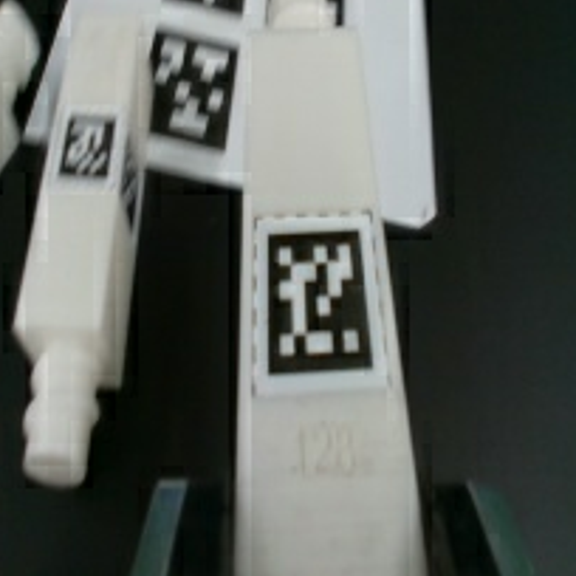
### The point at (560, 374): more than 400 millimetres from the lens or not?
No.

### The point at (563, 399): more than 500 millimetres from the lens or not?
No.

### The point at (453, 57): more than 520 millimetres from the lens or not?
No.

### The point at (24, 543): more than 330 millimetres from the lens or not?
No.

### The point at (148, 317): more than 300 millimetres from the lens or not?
No.

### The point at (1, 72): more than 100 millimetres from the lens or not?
Yes.

